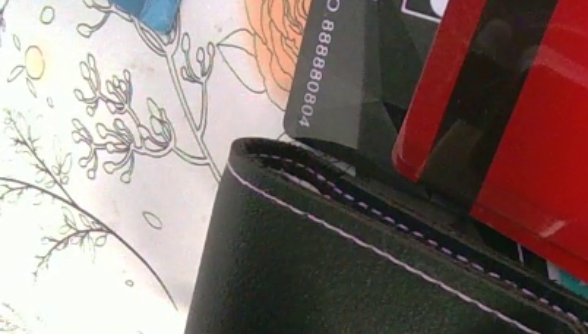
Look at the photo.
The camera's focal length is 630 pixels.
What's the camera depth reading for pixel (x=167, y=235) in metres? A rough figure will do. Number only.
0.15
Is the camera more than 0.05 metres away from pixel (x=255, y=221)?
yep
Which is nearest the camera out of pixel (x=310, y=78) and pixel (x=151, y=50)?
pixel (x=310, y=78)
what depth is pixel (x=341, y=204) at
(Unit: metres) A rough figure will do. Number only.
0.10
Relative to the camera, is pixel (x=176, y=235) farther off than pixel (x=477, y=107)?
yep
Pixel (x=255, y=221) to pixel (x=176, y=235), how far in metres? A rough figure will do. Number only.
0.05
How far from pixel (x=167, y=235) is pixel (x=477, y=107) in metres? A rough figure will do. Number only.
0.08
